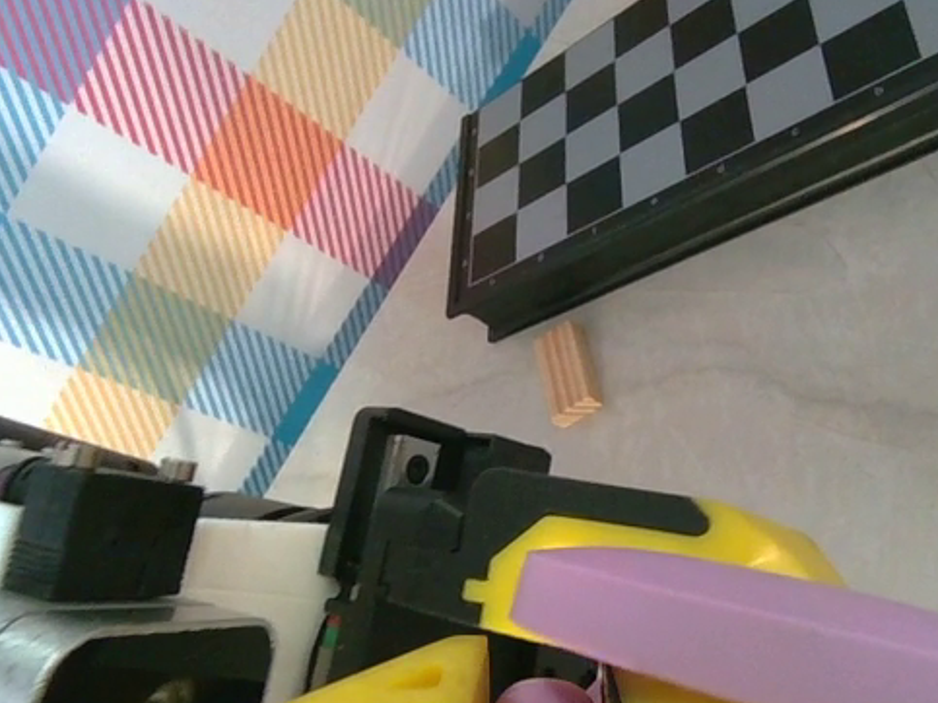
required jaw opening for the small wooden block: 31 millimetres
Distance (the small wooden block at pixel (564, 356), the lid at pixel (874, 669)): 394 millimetres
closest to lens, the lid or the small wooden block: the lid
